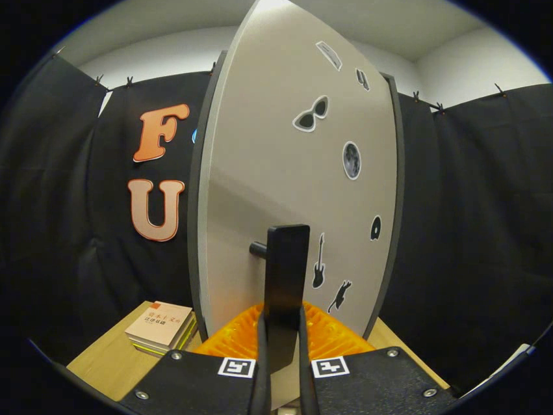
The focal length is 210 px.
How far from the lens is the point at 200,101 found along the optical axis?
820mm

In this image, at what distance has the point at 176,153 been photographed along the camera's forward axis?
78.9cm

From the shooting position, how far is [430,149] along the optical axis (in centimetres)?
88.3

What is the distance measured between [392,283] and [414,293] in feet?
0.590

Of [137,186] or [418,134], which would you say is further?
[418,134]

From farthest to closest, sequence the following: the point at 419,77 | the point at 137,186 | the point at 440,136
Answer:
the point at 419,77, the point at 440,136, the point at 137,186

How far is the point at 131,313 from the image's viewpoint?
0.639 m

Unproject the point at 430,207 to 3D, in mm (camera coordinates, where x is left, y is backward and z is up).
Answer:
(-781, -881, 10)

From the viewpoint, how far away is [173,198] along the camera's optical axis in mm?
769

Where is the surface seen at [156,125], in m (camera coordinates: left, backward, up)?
(0.556, -0.799, 0.436)

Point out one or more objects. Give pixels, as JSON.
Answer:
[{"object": "wooden table", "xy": [108, 362]}]

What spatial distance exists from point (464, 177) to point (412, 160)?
332 mm

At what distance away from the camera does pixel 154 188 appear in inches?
30.58

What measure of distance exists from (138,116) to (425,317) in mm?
1975

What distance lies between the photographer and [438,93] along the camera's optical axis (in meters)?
1.189

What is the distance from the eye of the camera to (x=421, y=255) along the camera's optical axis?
87.7cm

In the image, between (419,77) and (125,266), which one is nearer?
(125,266)

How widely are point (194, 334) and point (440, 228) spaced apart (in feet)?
4.193
